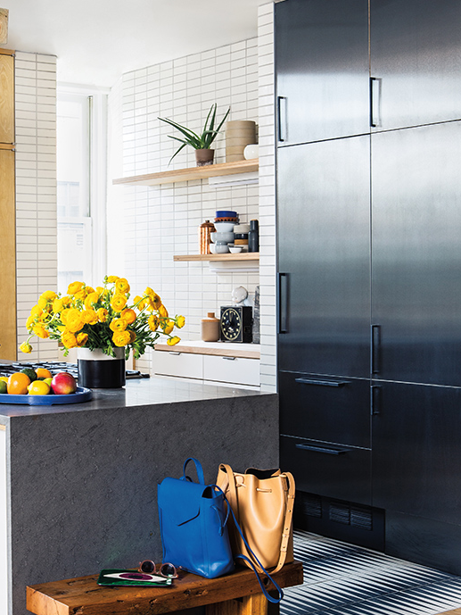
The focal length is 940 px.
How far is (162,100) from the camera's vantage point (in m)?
6.72

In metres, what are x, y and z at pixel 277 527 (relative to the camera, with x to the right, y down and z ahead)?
(0.14, 0.66, 2.81)

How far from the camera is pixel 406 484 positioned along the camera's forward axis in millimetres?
4433

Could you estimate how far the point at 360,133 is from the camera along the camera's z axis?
4635mm

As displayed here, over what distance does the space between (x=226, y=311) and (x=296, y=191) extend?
1.19 meters

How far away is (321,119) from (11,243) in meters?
2.27

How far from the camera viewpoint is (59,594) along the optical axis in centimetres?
260

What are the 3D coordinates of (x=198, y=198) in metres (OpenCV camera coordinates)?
(-0.22, -0.75, 6.51)

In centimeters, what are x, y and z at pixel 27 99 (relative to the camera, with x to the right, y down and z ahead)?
(-131, -134, 608)

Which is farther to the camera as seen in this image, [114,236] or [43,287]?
[114,236]

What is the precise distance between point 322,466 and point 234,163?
1.92 m

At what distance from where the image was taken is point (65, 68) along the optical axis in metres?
6.68

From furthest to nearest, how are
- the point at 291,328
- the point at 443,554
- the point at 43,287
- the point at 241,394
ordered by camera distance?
the point at 43,287 > the point at 291,328 > the point at 443,554 > the point at 241,394

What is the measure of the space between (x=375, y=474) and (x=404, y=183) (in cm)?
140

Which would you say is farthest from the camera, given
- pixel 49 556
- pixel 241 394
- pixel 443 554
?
pixel 443 554

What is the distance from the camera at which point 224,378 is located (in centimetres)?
558

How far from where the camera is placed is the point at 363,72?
15.1 feet

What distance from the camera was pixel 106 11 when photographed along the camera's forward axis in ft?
17.4

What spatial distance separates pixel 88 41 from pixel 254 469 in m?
3.87

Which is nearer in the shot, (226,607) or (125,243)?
(226,607)

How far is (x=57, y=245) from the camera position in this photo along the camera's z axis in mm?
6978

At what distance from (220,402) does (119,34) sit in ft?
11.1

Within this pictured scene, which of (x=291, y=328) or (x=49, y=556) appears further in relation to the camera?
(x=291, y=328)
